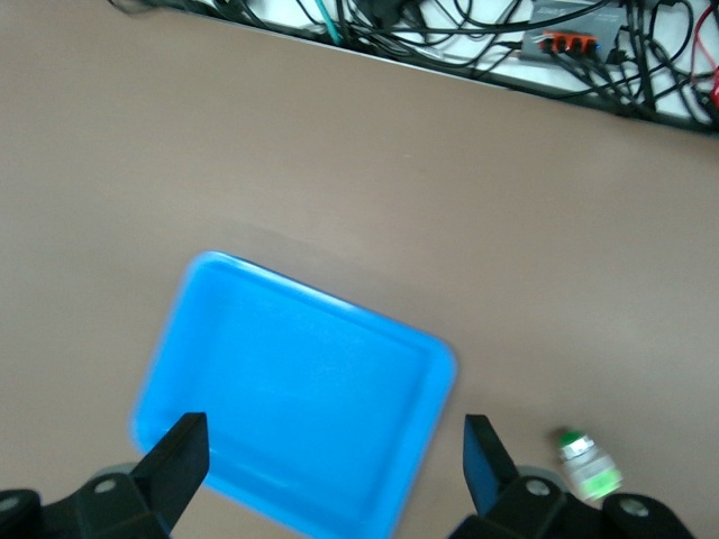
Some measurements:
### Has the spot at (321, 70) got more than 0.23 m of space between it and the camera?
yes

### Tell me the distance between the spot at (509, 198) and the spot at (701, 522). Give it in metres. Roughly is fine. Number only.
0.40

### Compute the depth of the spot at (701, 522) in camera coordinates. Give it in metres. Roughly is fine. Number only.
0.46

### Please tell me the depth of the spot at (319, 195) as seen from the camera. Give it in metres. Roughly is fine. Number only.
0.53

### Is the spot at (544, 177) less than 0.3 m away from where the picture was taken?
no

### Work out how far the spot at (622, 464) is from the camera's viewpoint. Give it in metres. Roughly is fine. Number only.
0.47

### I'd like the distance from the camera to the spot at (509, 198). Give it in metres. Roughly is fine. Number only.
0.50

